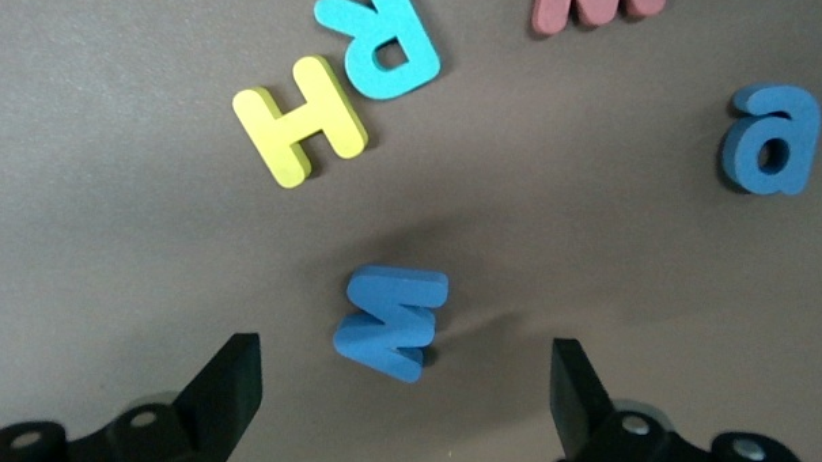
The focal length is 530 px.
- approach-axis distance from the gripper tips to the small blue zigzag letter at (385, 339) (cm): 0.9
